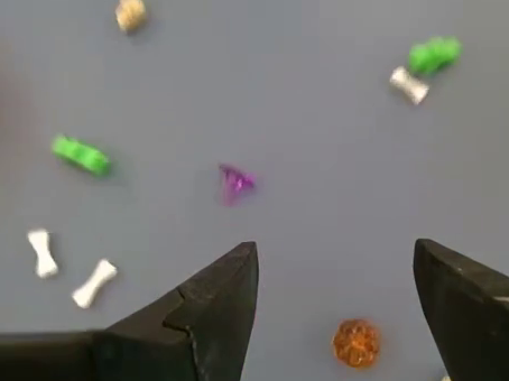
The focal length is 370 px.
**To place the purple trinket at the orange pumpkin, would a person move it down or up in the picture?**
Down.

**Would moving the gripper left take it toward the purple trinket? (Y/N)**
Y.

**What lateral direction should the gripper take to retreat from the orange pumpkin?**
Left.

